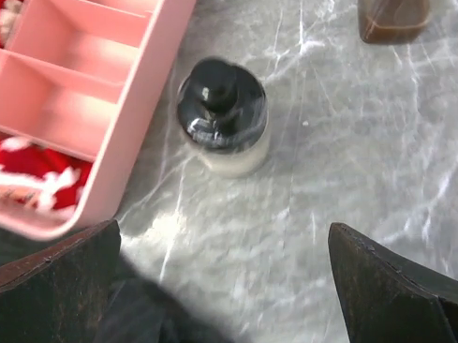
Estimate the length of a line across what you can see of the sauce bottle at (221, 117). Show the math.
Actual size ≈ 5.5 cm
Opposite edges: (178, 122), (267, 112)
Size in pixels = √((267 − 178)² + (122 − 112)²) = 90 px
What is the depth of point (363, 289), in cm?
10.6
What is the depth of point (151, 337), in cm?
24.6
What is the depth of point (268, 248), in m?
0.322
